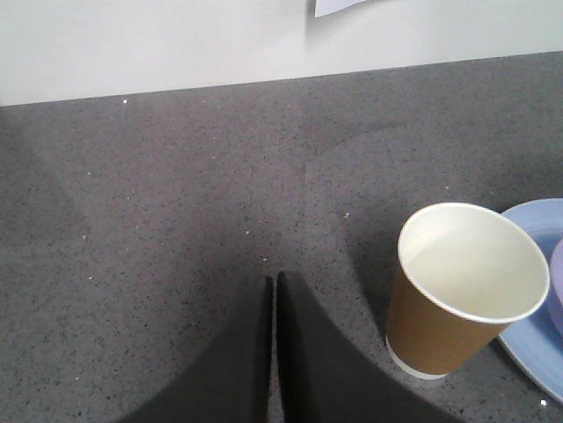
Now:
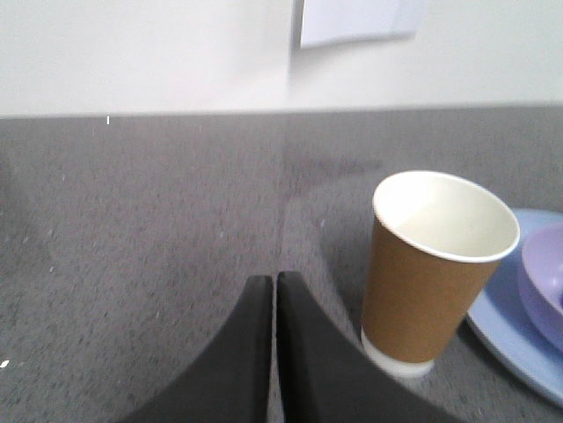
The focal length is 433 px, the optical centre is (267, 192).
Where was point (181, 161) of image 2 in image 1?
[202, 148]
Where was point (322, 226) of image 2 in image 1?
[346, 217]
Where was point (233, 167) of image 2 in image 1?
[254, 152]
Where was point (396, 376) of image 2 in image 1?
[417, 380]
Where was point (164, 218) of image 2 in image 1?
[190, 218]
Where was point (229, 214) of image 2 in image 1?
[253, 209]
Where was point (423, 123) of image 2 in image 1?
[453, 81]
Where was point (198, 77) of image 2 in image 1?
[211, 45]
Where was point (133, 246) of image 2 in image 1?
[164, 251]
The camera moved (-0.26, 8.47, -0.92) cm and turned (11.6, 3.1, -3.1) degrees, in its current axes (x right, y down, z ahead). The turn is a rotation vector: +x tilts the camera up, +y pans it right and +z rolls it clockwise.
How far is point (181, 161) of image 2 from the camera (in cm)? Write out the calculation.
Same point in image 1: (202, 148)
Lens distortion: small
Corrected for the turn = (202, 148) rotated by (-11.6, -3.1, 3.1) degrees = (178, 232)
Shift in y = 232 - 161 = 71 px
Pixels from centre = 232 - 192 = 40 px
Depth = (focal length * move down - pixels from centre * move ahead) / shift = (433 * 8.47 - 40 * (-0.92)) / 71 = (3667.51 - (-36.8)) / 71 = 3704.31 / 71 = 52.2 cm
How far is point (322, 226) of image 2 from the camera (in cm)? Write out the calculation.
Same point in image 1: (346, 217)
Lens distortion: small
Corrected for the turn = (346, 217) rotated by (-11.6, -3.1, 3.1) degrees = (320, 310)
Shift in y = 310 - 226 = 84 px
Pixels from centre = 310 - 192 = 118 px
Depth = (focal length * move down - pixels from centre * move ahead) / shift = (433 * 8.47 - 118 * (-0.92)) / 84 = (3667.51 - (-108.56)) / 84 = 3776.07 / 84 = 45.0 cm
